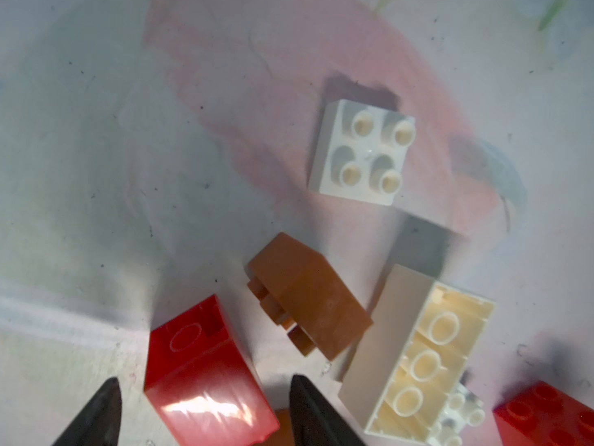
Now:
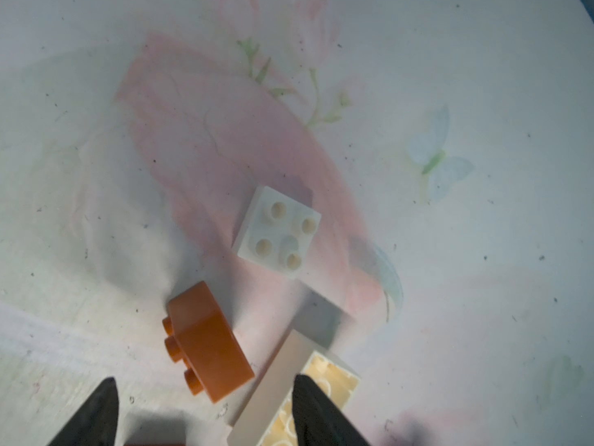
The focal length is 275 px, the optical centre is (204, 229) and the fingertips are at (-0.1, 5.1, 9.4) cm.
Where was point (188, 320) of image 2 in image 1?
[284, 277]
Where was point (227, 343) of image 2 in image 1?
[336, 293]
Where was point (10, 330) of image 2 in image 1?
[94, 326]
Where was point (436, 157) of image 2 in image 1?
[556, 2]
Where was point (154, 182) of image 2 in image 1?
[206, 133]
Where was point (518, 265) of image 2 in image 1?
out of view
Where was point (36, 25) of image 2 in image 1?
out of view
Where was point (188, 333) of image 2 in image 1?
[290, 291]
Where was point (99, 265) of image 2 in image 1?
[166, 241]
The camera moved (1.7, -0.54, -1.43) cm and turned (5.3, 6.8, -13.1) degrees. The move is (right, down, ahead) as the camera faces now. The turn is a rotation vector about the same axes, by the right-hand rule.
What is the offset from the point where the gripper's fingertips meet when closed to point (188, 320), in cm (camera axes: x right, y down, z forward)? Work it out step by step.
In image 1: (284, 277)
Lens distortion: small
Corrected for the turn = (284, 277) rotated by (-5.3, -6.8, 13.1) degrees = (236, 315)
Shift in x = 236 - 188 = 48 px
Pixels from centre = 236 - 204 = 32 px
Depth = (focal length * move right - pixels from centre * move ahead) / shift = (275 * 1.7 - 32 * (-1.43)) / 48 = (467.5 - (-45.76)) / 48 = 513.26 / 48 = 10.7 cm
Right of the camera ≈ -0.6 cm
Down from the camera ≈ 3.3 cm
From the fingertips = (right, down, depth) - fingertips = (-0.6, 3.3, 10.7) - (-0.1, 5.1, 9.4) = (-0.5, -1.8, 1.3) cm
Between the fingers? no
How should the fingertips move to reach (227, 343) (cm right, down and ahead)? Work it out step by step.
In image 1: (336, 293)
Lens distortion: small
Corrected for the turn = (336, 293) rotated by (-5.3, -6.8, 13.1) degrees = (281, 341)
Shift in x = 281 - 227 = 54 px
Pixels from centre = 281 - 204 = 77 px
Depth = (focal length * move right - pixels from centre * move ahead) / shift = (275 * 1.7 - 77 * (-1.43)) / 54 = (467.5 - (-110.11)) / 54 = 577.61 / 54 = 10.7 cm
Right of the camera ≈ 0.9 cm
Down from the camera ≈ 4.1 cm
From the fingertips = (right, down, depth) - fingertips = (0.9, 4.1, 10.7) - (-0.1, 5.1, 9.4) = (1.0, -1.0, 1.3) cm
Between the fingers? no
